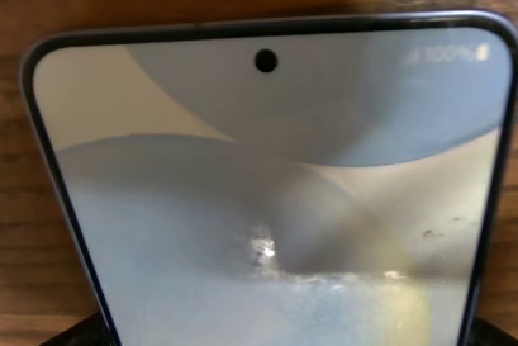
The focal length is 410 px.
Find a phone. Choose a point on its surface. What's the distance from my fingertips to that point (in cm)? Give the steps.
Where the fingertips would meet: pixel (289, 335), depth ≈ 9.5 cm
Phone: pixel (276, 150), depth ≈ 6.9 cm
Forward = object depth - fingertip depth = 6.9 - 9.5 = -2.6 cm
Right of the fingertips ≈ -0.2 cm
Down from the fingertips ≈ -4.0 cm
Straight-line distance = √(forward² + right² + down²) = √((-2.6)² + (-0.2)² + (-4.0)²) = 4.8 cm
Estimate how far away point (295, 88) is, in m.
0.06
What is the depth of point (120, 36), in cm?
6.4
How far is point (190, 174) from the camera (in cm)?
7.1
